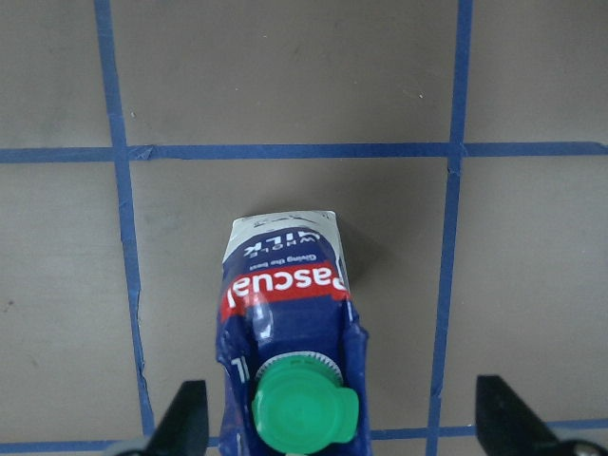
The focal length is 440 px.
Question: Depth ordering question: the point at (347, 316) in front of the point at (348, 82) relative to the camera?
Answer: Yes

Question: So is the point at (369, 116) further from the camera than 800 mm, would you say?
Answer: No

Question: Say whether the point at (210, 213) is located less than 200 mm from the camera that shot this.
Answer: No

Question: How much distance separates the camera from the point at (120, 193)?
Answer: 314 mm

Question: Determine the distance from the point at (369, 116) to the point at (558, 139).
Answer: 139 mm

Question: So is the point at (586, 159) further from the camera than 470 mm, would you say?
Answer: No

